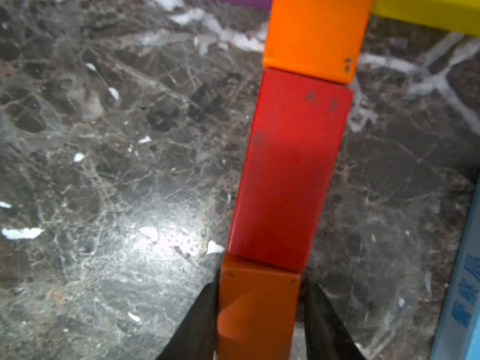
| distance from camera to the small orange block near column 258, row 287 | 8 centimeters |
| the red block near column 301, row 104 estimated length | 6 centimeters |
| the red block near column 301, row 104 depth value | 7 centimeters |
| the red block near column 301, row 104 breadth | 3 centimeters |
